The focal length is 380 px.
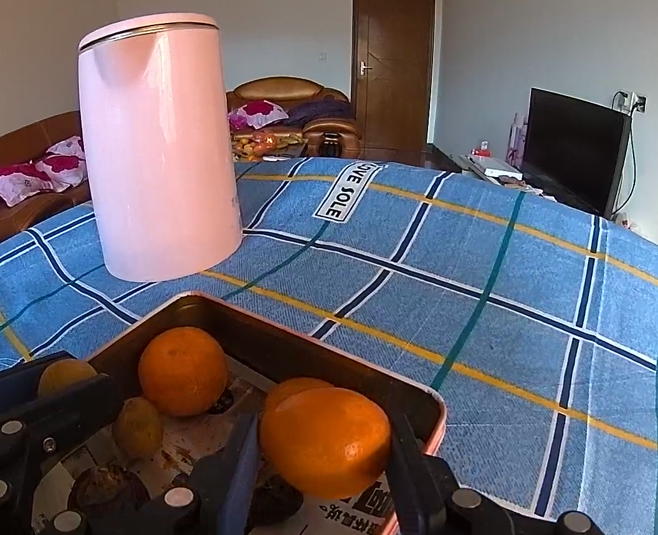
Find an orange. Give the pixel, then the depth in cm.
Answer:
(325, 442), 9.3 cm

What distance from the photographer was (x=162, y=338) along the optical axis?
176 millimetres

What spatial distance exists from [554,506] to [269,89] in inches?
152.91

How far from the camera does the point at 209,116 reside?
276 mm

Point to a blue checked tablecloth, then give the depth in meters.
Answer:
(533,333), 0.239 meters

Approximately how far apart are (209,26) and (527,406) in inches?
13.47

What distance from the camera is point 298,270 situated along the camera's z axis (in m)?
0.307

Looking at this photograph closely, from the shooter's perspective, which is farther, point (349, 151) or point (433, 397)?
point (349, 151)

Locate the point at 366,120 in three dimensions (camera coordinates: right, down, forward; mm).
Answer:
(427, -1677, 4118)

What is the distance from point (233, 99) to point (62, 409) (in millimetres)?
3840

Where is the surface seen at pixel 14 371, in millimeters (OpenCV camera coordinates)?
(-117, 34, 103)

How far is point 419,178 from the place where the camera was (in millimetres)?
355

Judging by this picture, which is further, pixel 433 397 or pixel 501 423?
pixel 501 423

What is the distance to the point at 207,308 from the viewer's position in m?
0.199

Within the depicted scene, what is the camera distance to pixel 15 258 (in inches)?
11.28

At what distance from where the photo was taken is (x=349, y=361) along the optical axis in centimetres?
15.7

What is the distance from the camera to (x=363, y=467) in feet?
0.299

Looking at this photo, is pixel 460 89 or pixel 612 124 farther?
pixel 460 89

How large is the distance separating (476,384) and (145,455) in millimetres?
181
